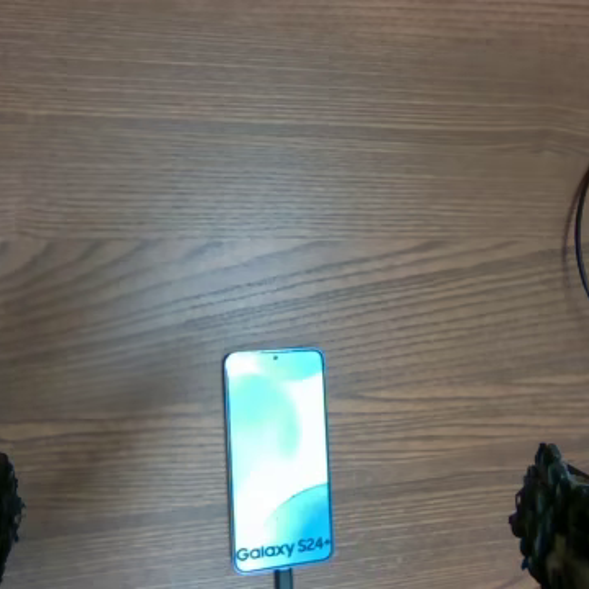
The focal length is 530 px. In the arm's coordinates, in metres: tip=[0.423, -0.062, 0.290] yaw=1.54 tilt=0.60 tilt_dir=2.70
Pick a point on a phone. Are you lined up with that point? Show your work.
Phone: at (282, 521)
Spot straight below the gripper: (166, 377)
Offset right in the image ≈ 0.085 m
Offset up in the image ≈ -0.104 m
Image right, in the arm's axes = (cos(yaw), sin(yaw)) = (cos(1.54), sin(1.54)) = (0.031, 1.000)
Image up, in the arm's axes = (-sin(yaw), cos(yaw)) = (-1.000, 0.031)
Move = offset right * image right + offset up * image up = 0.085 * (0.031, 1.000) + (-0.104) * (-1.000, 0.031) = (0.107, 0.082) m
Target = tip + move = (0.423, -0.062) + (0.107, 0.082) = (0.530, 0.020) m
Length of the move = sqrt(0.107^2 + 0.082^2) = 0.135 m
Lined up (within 0.02 m)? 0.135 >= 0.02, so no
